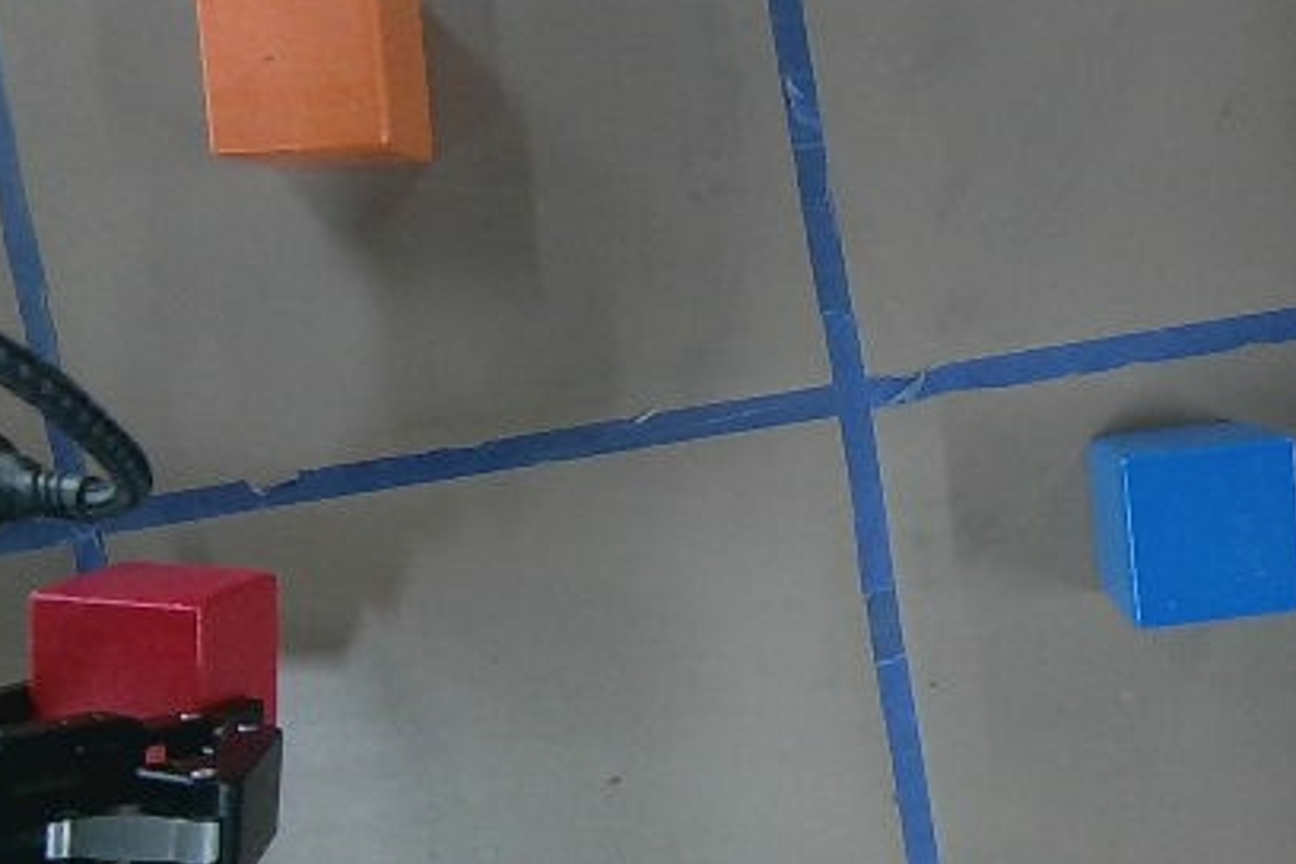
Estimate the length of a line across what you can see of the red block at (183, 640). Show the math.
Real size ~ 6.3 cm
Edges: (32, 639), (277, 642)
Size in pixels = sqrt((277 - 32)**2 + (642 - 639)**2) = 245 px
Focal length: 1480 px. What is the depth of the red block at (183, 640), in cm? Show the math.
Distance = focal length * real size / size in pixels = 1480 * 6.3 / 245 = 38.1 cm
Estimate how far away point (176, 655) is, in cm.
37.7
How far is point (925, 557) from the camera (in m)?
0.460
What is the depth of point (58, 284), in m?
0.454
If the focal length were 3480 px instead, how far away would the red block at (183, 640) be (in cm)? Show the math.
Distance = focal length * real size / size in pixels = 3480 * 6.3 / 245 = 89.5 cm
